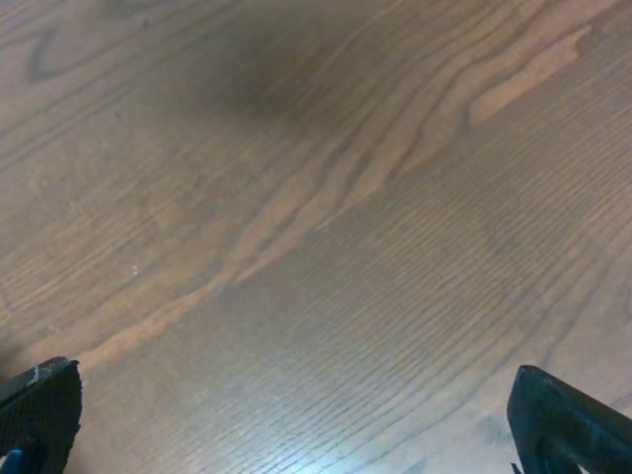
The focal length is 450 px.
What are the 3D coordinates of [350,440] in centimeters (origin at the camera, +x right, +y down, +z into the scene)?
(2.5, 14.9, 32.7)

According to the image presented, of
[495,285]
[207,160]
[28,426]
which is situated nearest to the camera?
[28,426]

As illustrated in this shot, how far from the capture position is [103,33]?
1.257ft

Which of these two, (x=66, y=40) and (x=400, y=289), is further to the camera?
(x=66, y=40)

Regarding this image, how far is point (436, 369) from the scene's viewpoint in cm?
33.1

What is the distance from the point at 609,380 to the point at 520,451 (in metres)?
0.29

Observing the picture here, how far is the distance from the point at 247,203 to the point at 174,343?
0.407 feet

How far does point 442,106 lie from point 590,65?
0.12m

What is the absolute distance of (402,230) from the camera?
347 mm

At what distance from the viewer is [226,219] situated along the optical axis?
0.35 m

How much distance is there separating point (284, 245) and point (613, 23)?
0.31 metres

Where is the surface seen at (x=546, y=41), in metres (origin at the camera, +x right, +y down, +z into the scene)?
(0.183, -0.156, 0.363)

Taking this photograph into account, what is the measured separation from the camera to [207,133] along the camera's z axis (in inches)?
14.38

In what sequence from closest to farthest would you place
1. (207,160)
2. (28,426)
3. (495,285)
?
(28,426), (495,285), (207,160)

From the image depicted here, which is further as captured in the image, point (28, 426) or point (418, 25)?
point (418, 25)

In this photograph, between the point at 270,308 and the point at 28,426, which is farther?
the point at 270,308

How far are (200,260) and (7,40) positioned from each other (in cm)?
27.8

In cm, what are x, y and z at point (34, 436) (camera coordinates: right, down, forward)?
(-5.2, 3.7, 7.9)

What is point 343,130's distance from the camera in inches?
14.18

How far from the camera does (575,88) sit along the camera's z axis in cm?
35.7

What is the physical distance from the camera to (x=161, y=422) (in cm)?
33.4

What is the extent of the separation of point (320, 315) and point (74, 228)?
0.709 feet

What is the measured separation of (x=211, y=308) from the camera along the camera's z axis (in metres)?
0.34
